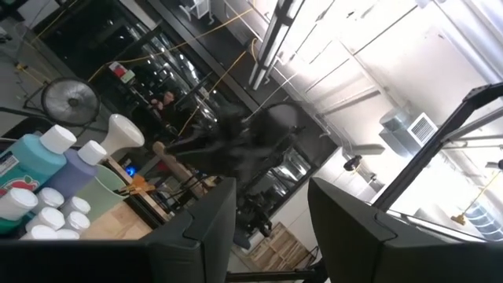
Prompt: What is the separation between the fingertips and the teal tall bottle in centimetres?
Response: 29.0

Prompt: Distance of the cap at (91, 153) from the gripper fingertips in centimetres?
Response: 30.9

